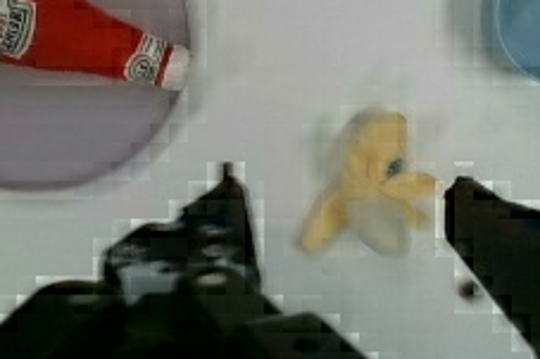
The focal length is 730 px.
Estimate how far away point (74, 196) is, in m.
0.587
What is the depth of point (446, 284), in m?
0.598
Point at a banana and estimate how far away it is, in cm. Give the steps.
Location: (367, 181)
Edges: (341, 176), (427, 223)
Size in pixels = √((427 - 341)² + (223 - 176)²) = 98 px
Real size ≈ 7.9 cm
Distance = focal length · real size / size in pixels = 730 · 7.9 / 98 = 58.8 cm
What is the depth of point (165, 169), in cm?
59.0
